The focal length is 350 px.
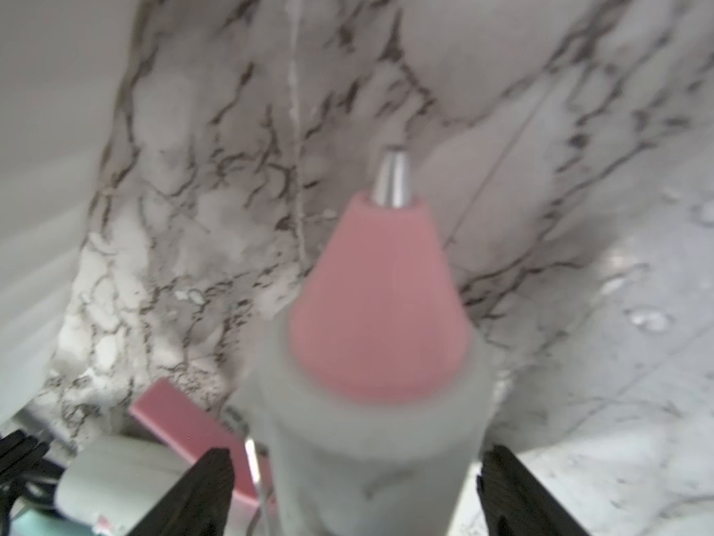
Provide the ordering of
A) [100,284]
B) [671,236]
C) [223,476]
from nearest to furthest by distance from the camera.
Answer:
[671,236] → [223,476] → [100,284]

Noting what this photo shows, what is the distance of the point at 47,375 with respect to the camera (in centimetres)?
14.7

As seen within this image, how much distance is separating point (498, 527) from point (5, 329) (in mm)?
150

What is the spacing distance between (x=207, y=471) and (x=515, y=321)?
80mm

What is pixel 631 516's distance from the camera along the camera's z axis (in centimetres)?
9.3

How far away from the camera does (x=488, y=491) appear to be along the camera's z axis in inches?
3.69

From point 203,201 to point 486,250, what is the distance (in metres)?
0.07

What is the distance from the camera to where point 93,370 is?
13.6 centimetres

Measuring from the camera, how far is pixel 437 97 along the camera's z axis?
6.2cm

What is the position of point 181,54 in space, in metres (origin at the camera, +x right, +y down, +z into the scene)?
(-0.036, -0.041, 0.072)

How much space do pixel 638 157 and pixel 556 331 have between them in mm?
35

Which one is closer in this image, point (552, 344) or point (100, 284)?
point (552, 344)

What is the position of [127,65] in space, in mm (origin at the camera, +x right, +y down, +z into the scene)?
(-50, -41, 76)

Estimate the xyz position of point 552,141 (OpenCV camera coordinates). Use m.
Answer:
(0.034, -0.021, 0.060)

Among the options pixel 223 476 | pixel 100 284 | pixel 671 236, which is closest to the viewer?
pixel 671 236

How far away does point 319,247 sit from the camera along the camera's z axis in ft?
0.27

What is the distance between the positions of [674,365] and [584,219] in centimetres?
3.7

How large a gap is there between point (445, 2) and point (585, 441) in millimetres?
97

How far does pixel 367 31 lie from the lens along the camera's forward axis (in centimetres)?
6.1

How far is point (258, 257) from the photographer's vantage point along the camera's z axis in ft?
0.29

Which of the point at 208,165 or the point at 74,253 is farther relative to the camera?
the point at 74,253

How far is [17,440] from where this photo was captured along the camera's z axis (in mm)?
150
